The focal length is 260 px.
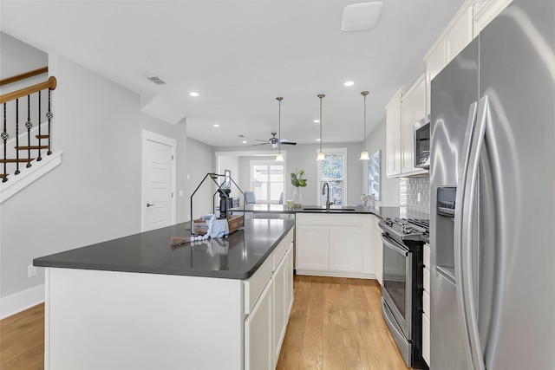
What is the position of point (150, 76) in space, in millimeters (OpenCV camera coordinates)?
(-1577, -1346, 3219)

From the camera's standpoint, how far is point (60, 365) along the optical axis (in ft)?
3.97

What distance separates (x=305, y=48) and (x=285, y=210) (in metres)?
2.09

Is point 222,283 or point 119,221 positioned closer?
point 222,283

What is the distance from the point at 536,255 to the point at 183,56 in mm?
3040

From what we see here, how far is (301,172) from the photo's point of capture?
13.1 feet

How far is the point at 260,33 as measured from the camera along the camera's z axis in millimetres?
2275

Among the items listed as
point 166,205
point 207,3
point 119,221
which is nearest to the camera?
point 207,3

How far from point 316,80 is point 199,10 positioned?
5.41ft

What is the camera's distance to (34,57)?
321 centimetres

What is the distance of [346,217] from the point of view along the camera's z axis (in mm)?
3453

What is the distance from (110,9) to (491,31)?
2.46 m

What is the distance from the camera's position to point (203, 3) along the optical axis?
6.29 ft

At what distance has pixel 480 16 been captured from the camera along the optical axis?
55.7 inches

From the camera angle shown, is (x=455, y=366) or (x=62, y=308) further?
(x=62, y=308)

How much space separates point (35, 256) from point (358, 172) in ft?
22.9

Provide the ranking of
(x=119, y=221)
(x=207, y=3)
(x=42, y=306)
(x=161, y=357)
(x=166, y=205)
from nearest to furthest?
(x=161, y=357) < (x=207, y=3) < (x=42, y=306) < (x=119, y=221) < (x=166, y=205)

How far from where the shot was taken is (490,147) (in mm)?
730

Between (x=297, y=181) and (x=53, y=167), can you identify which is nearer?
(x=53, y=167)

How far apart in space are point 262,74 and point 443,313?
2.88 metres

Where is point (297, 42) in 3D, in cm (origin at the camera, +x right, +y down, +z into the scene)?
(18, -133, 242)

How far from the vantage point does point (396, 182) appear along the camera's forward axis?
14.0ft

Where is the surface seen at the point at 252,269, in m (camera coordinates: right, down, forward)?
(-0.10, 0.35, 1.07)
